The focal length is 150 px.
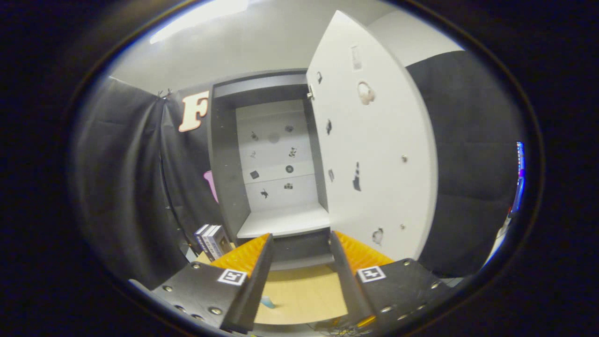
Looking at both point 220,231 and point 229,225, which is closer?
point 229,225

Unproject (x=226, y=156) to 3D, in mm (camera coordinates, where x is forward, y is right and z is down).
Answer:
(564, -308, -83)

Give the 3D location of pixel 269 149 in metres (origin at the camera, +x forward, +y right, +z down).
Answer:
(0.772, -0.172, -0.151)

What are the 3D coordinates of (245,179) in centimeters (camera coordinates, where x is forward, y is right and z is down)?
(75.9, -29.3, 3.2)

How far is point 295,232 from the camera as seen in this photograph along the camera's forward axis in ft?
1.670

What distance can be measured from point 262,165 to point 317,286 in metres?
0.723

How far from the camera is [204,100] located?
0.774 meters

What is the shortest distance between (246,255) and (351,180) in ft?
0.944

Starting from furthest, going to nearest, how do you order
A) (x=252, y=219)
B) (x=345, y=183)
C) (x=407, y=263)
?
(x=252, y=219), (x=345, y=183), (x=407, y=263)

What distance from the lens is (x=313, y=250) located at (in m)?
0.654

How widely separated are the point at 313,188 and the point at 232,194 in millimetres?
425

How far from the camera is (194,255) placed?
30.11 inches

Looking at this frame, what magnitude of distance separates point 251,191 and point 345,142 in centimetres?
59.7

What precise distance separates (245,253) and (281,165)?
70.2cm

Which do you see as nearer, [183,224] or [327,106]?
[327,106]

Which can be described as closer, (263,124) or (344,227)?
(344,227)

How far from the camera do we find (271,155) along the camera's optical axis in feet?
2.545

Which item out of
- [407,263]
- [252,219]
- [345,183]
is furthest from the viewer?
[252,219]

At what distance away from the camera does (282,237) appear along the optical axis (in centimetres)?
81.9

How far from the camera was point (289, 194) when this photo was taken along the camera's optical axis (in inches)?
31.49

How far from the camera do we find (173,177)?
74.3 centimetres

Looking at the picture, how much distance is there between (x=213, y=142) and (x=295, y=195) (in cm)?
51.0

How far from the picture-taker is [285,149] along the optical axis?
78.6cm
